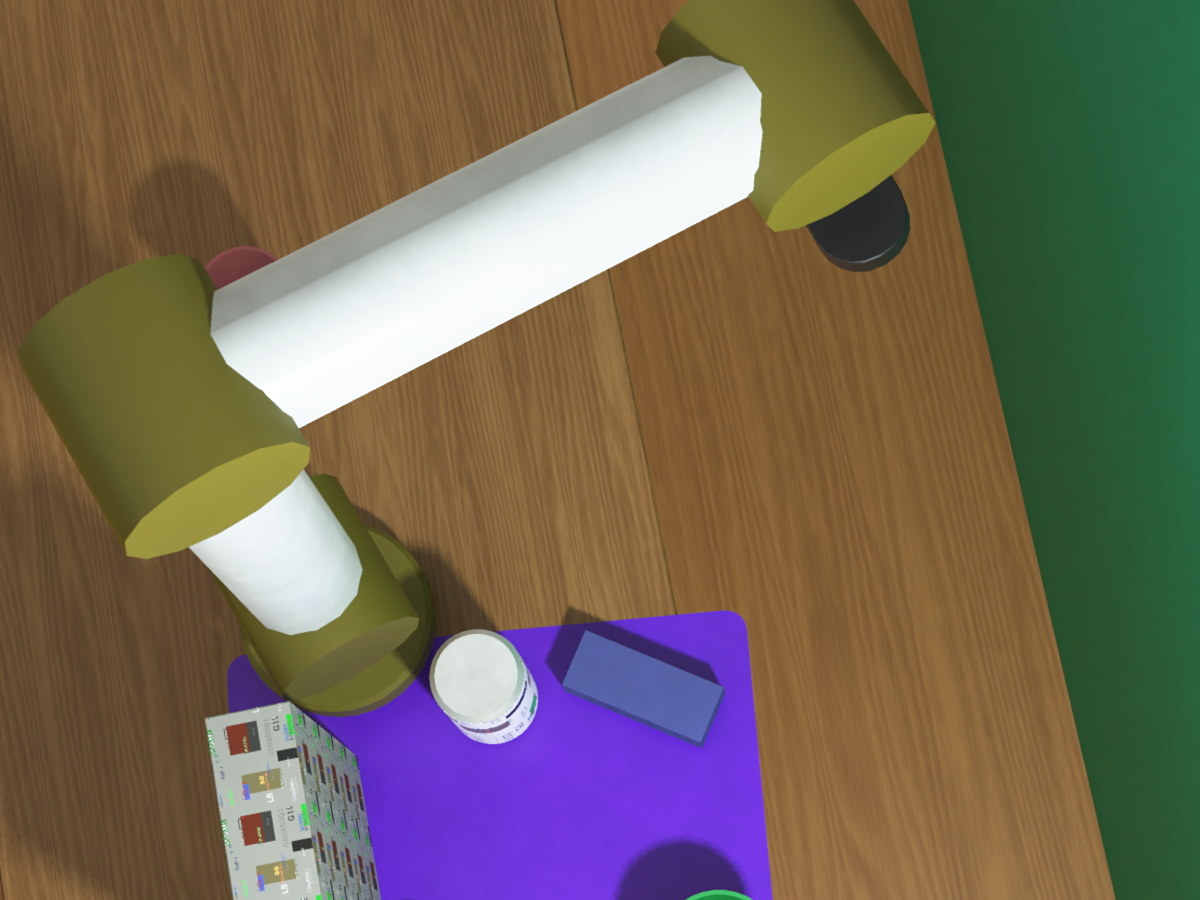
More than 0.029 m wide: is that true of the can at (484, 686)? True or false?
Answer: true
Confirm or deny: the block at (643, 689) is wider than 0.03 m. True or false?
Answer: true
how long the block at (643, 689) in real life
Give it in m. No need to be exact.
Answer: around 0.1 m
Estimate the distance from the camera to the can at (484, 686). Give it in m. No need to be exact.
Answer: around 1.9 m
